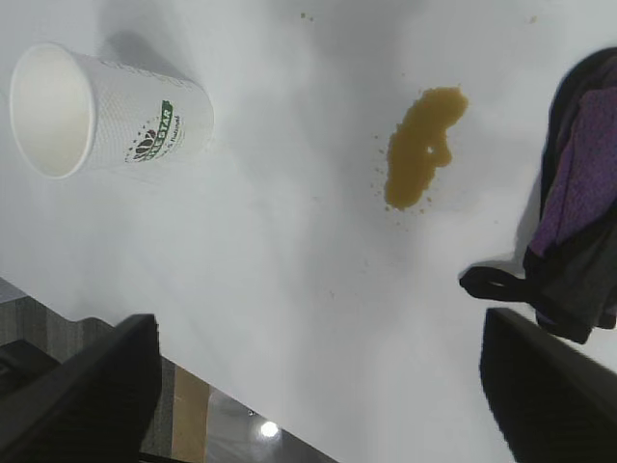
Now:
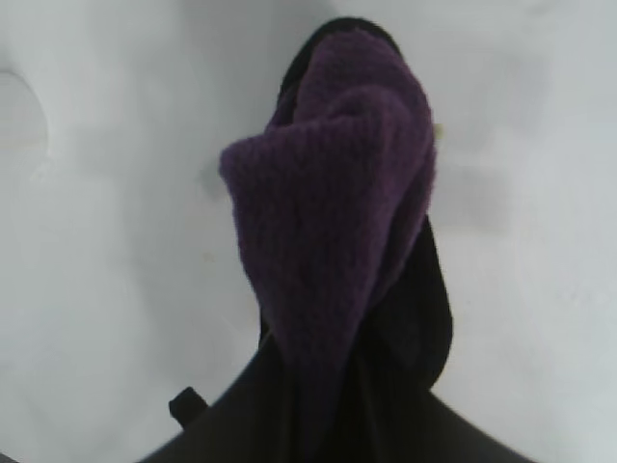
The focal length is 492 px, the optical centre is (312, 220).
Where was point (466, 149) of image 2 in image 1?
[481, 112]
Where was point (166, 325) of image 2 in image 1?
[282, 247]
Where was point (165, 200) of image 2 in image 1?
[285, 160]
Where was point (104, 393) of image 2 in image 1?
[239, 298]
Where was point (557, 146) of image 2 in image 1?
[540, 106]
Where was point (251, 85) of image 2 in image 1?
[342, 80]
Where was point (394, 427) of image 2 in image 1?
on the gripper
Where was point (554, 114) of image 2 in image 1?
[537, 85]
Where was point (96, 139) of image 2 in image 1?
[244, 123]
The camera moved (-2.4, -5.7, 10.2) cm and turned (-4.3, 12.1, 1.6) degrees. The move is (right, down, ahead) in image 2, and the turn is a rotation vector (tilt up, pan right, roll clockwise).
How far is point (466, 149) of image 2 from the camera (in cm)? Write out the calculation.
Same point in image 1: (481, 112)
Lens distortion: small
Without the rotation = (481, 112) rotated by (4.3, -12.1, -1.6) degrees = (370, 75)
Shift in x = 370 − 466 = -96 px
Pixels from centre = 370 − 312 = 58 px
Depth = (focal length × move right − pixels from centre × move ahead) / shift = (492 × (-2.4) − 58 × 10.2) / (-96) = (-1180.8 − 591.6) / (-96) = -1772.4 / (-96) = 18.5 cm
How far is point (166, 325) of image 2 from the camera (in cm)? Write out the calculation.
Same point in image 1: (282, 247)
Lens distortion: small
Without the rotation = (282, 247) rotated by (4.3, -12.1, -1.6) degrees = (175, 213)
Shift in y = 213 − 325 = -112 px
Pixels from centre = 213 − 220 = -7 px
Depth = (focal length × move down − pixels from centre × move ahead) / shift = (492 × (-5.7) − (-7) × 10.2) / (-112) = (-2804.4 − (-71.4)) / (-112) = -2733 / (-112) = 24.4 cm
